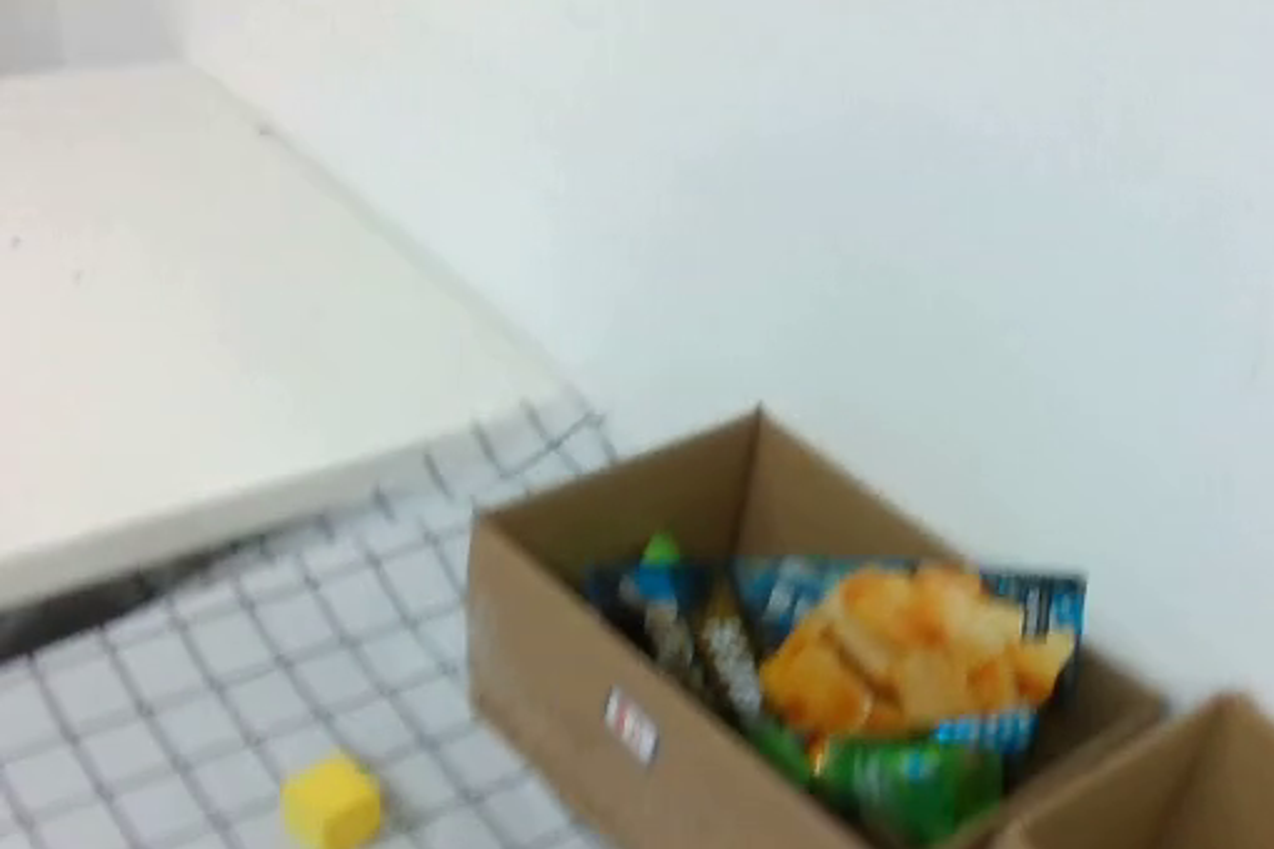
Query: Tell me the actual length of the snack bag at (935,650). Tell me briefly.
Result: I'd guess 14.3cm.
